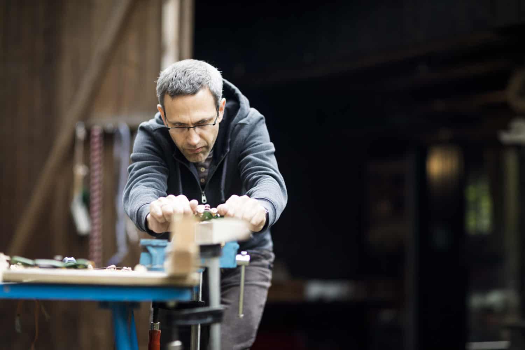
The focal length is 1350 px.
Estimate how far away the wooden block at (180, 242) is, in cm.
318.2
